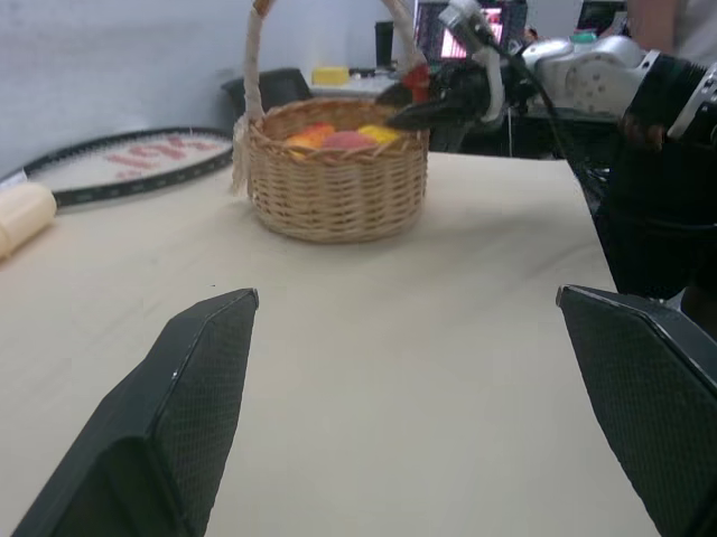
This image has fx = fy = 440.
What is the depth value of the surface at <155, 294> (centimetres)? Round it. I'd estimate 38 cm.
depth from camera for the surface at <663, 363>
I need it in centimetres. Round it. Looks like 7 cm.
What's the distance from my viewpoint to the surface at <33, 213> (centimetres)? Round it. Close to 45 cm.
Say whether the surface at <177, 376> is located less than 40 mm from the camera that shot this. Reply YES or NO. NO.
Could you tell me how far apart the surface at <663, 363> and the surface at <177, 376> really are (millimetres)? Straight line: 74 mm.
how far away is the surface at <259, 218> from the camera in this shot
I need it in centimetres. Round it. It's 50 cm away.
